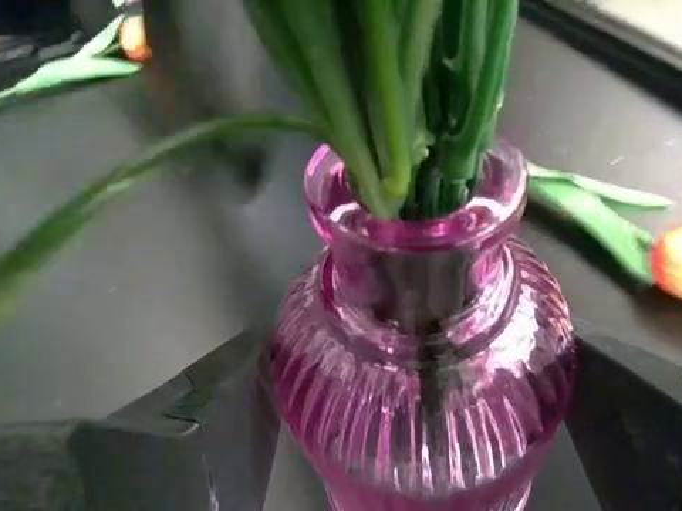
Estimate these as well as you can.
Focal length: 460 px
Q: So how far is the spot at pixel (x=343, y=39) from the pink ribbed vase at (x=422, y=412)?
A: The distance is about 2.3 in.
Q: Distance of the pink ribbed vase at (x=422, y=412) from the lens?
A: Approximately 3.1 in.
Q: Estimate the distance from the camera to the spot at pixel (x=553, y=41).
A: The spot at pixel (x=553, y=41) sits about 14.1 in away.
Q: Report the depth difference of the spot at pixel (x=147, y=85) with respect to the spot at pixel (x=591, y=399).
A: Approximately 13.8 in.
Q: Depth estimate for the spot at pixel (x=397, y=388), please.
A: Estimated at 3.1 in.
Q: What's the depth to the spot at pixel (x=240, y=192)?
A: Around 11.8 in.
Q: What's the z-distance of the spot at pixel (x=343, y=39) from the camera?
A: The depth is 2.1 in.
